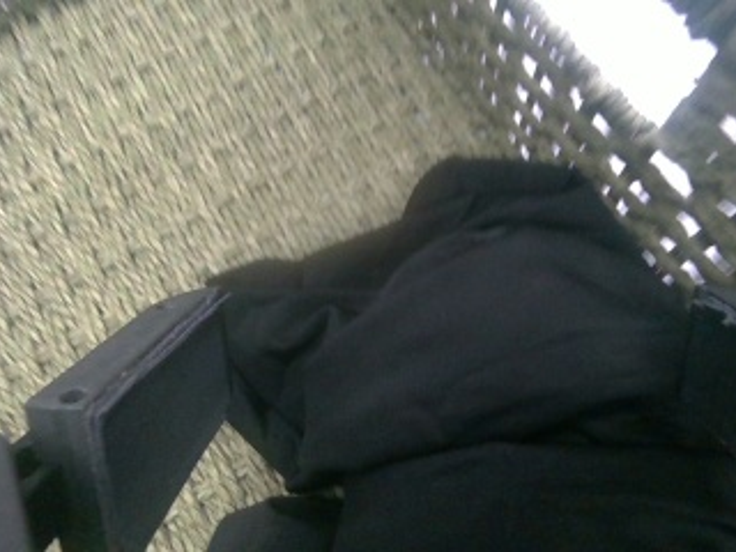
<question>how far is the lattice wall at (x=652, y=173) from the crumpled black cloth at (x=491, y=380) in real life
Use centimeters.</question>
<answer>~7.0 cm.</answer>
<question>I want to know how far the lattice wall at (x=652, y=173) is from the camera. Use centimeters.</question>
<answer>~12.7 cm.</answer>
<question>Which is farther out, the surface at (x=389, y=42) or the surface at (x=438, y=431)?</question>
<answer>The surface at (x=389, y=42).</answer>
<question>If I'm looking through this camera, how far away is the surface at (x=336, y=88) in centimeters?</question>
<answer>~21.1 cm.</answer>
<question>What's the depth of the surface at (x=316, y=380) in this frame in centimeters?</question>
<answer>~13.6 cm.</answer>
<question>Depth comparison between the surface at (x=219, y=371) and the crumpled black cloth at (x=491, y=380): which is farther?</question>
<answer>The crumpled black cloth at (x=491, y=380).</answer>
